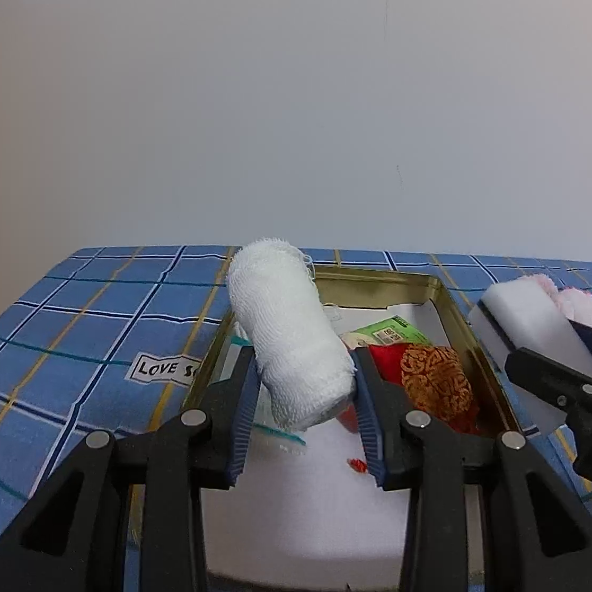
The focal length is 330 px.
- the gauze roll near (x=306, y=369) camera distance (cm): 10
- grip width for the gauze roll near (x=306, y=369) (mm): 29
